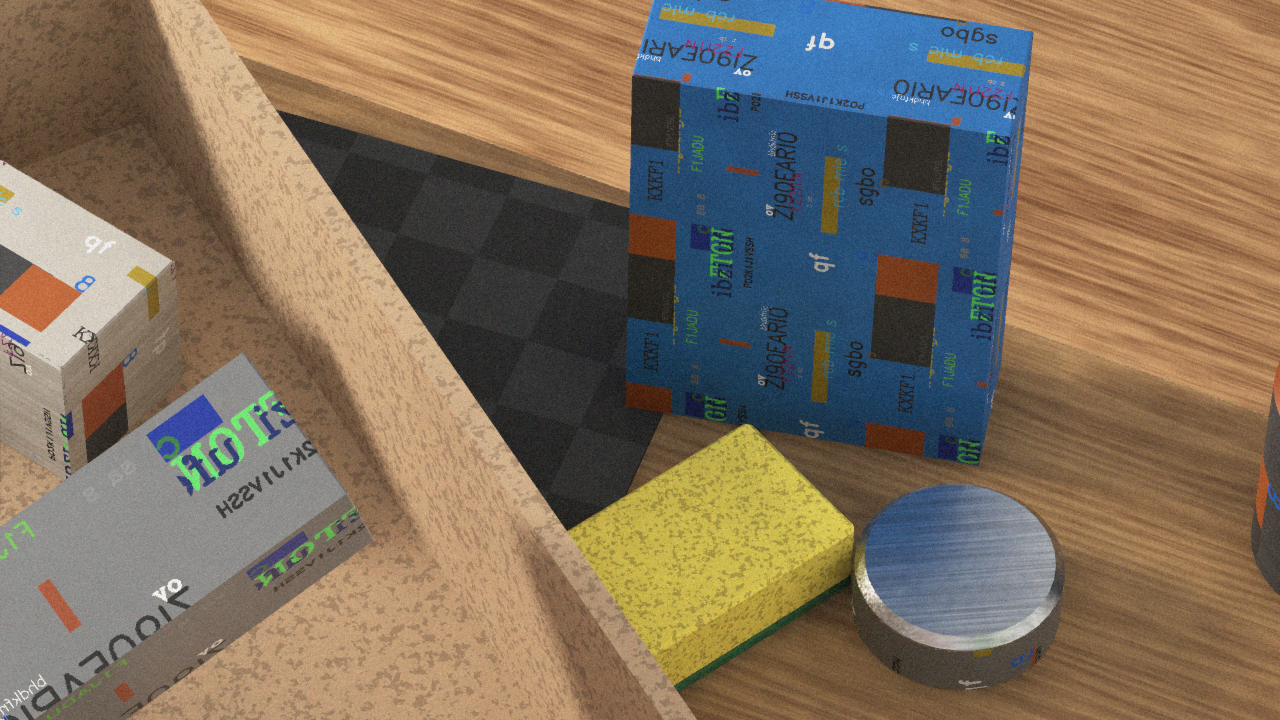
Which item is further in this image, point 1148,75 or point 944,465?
point 1148,75

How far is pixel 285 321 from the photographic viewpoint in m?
2.424

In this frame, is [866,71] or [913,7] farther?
[913,7]

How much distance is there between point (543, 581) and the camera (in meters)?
2.237

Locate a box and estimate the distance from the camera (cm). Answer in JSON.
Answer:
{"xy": [824, 219], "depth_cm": 230.0}

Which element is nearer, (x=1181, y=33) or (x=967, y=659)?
(x=967, y=659)

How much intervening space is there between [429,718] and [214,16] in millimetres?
1249

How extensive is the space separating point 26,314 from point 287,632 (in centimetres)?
16.7

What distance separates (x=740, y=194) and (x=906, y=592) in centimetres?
17.3

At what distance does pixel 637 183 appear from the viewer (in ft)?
7.567

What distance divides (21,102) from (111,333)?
16.1 cm

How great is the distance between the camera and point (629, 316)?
7.778ft

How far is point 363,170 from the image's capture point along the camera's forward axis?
249.9cm

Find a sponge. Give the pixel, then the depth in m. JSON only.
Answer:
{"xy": [718, 553], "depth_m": 2.320}

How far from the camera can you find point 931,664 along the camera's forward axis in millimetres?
2313

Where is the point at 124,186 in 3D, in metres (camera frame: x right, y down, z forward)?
(-0.222, -0.075, 2.487)

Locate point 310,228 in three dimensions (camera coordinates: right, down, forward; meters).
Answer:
(-0.133, -0.053, 2.340)

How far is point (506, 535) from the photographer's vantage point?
7.408ft

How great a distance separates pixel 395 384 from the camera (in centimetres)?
231.5
